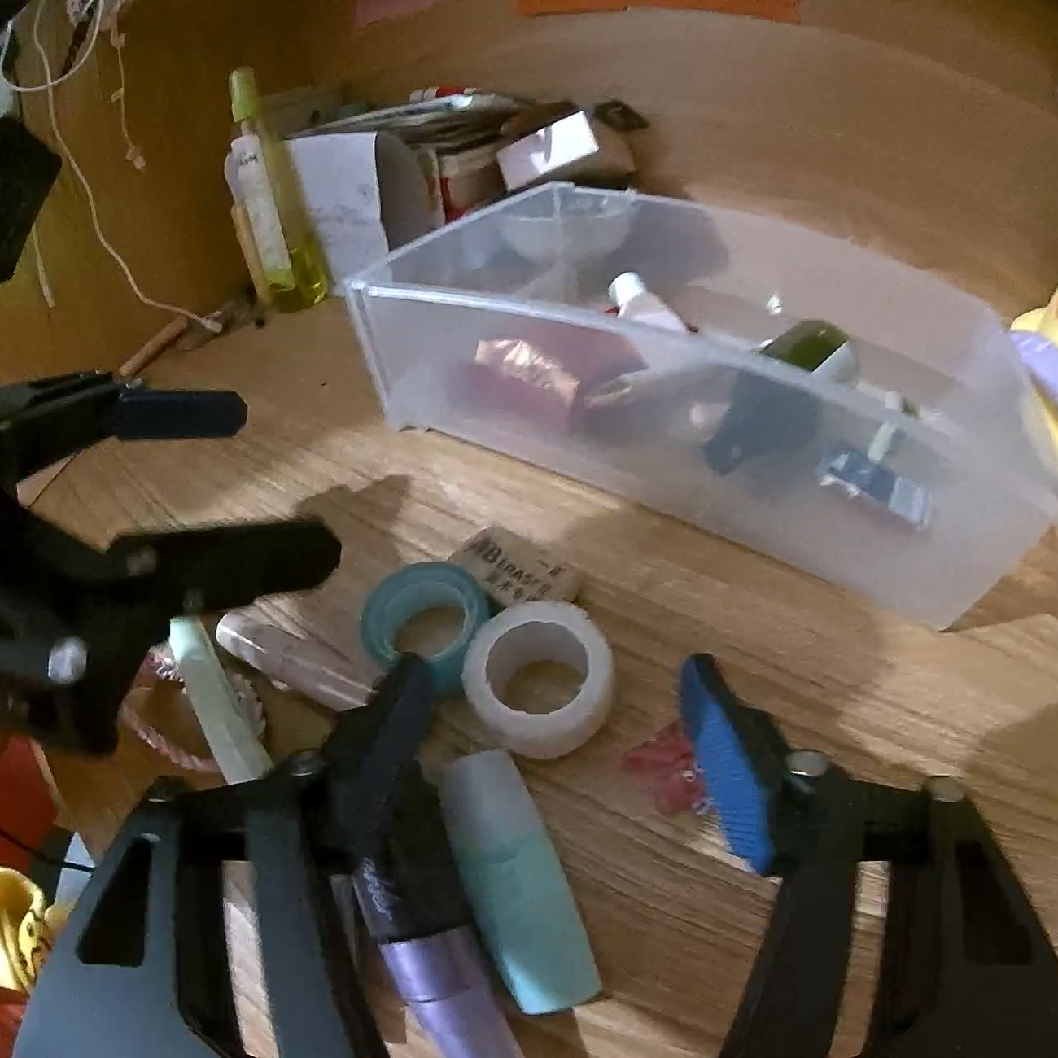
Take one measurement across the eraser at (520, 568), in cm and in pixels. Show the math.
True span ≈ 2.3 cm
Edges: (495, 599), (540, 546)
Span in pixels = sqrt((540 - 495)^2 + (599 - 546)^2) = 70 px
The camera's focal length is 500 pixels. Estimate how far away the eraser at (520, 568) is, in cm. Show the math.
Depth = focal length * true span / span in pixels = 500 * 2.3 / 70 = 16.4 cm
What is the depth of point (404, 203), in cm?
27.0
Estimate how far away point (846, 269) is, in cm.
19.7
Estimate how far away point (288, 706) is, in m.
0.14
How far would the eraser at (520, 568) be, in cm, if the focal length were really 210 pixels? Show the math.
Depth = focal length * true span / span in pixels = 210 * 2.3 / 70 = 6.9 cm
